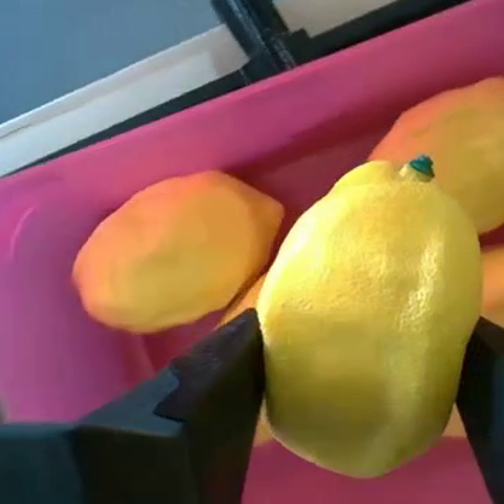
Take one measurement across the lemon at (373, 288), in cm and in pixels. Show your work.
Physical span ≈ 6.3 cm
Edge pixels: (322, 466), (409, 164)
Span in the image = √((409 - 322)² + (466 - 164)²) = 314 px
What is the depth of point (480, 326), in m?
0.092
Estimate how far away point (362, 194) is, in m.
0.087
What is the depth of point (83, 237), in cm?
14.1
